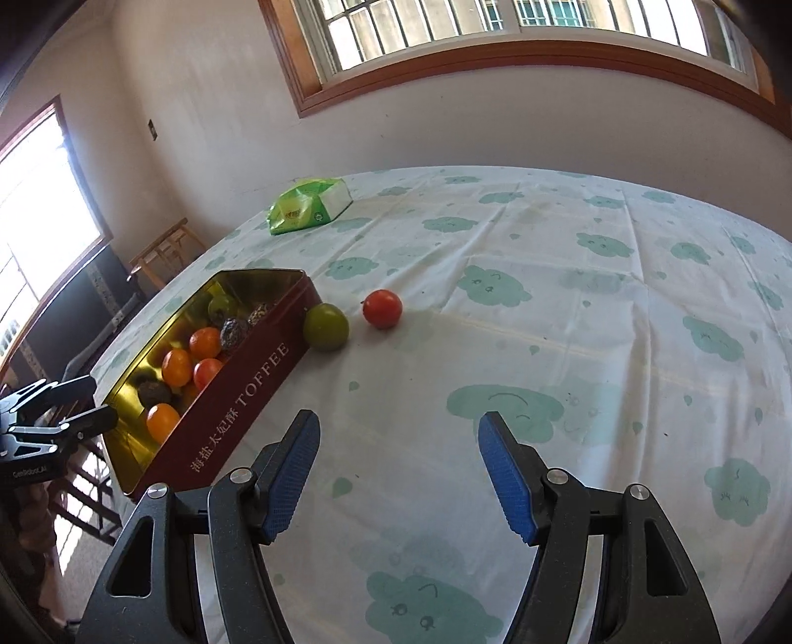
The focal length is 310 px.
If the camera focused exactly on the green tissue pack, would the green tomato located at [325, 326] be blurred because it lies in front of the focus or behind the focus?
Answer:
In front of the focus
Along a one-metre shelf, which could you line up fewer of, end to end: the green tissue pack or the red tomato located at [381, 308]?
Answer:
The green tissue pack
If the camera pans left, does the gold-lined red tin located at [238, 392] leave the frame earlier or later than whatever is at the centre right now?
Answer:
Later
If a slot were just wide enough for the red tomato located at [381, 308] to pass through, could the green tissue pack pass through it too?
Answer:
No
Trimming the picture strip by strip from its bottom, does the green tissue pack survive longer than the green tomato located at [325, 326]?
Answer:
Yes
